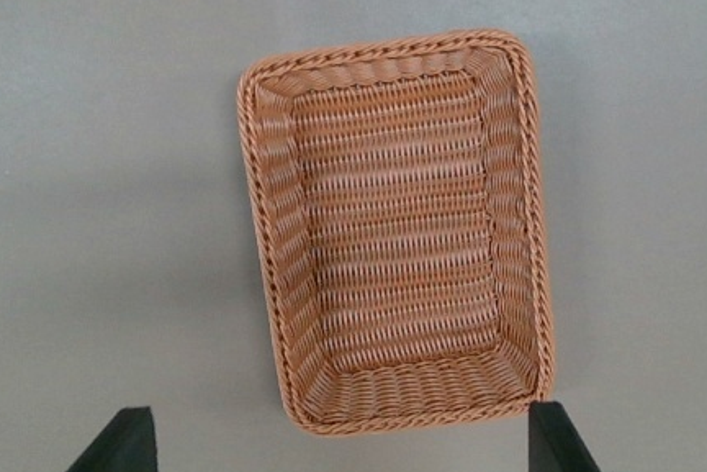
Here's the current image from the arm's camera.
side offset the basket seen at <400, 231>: right by 1.1 inches
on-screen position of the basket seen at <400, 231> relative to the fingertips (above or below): above
